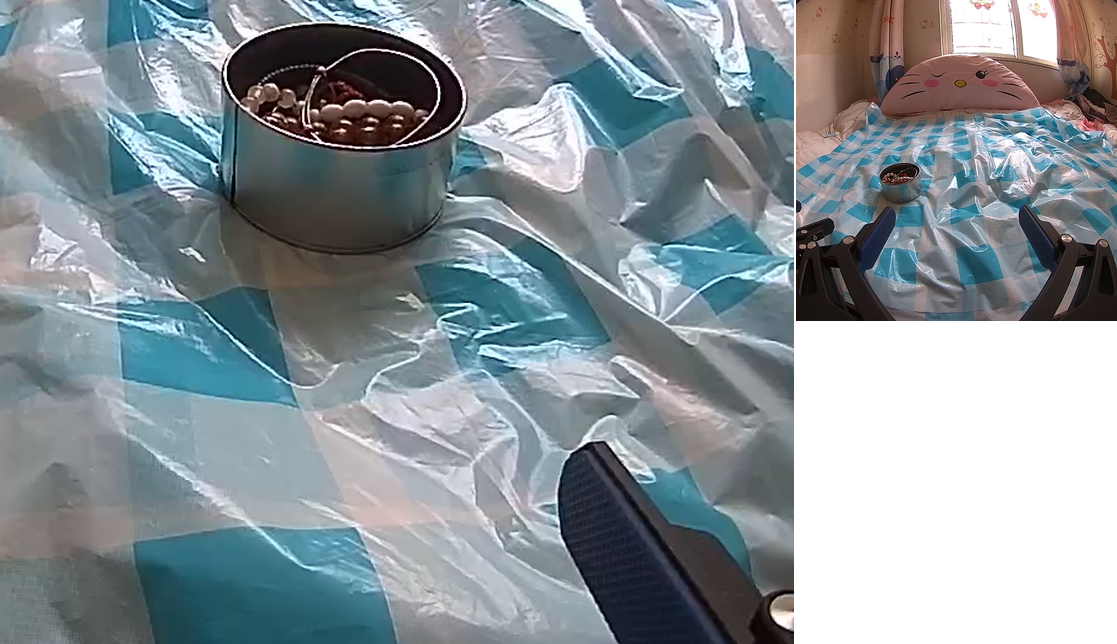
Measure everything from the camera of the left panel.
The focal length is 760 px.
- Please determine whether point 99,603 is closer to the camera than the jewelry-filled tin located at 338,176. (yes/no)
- yes
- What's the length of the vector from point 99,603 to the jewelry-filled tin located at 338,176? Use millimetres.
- I'd say 167 millimetres.
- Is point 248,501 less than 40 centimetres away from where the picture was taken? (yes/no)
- yes
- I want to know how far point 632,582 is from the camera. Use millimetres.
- Its depth is about 97 millimetres.
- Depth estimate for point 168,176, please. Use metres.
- It's 0.290 metres away.
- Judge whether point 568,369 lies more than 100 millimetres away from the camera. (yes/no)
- yes
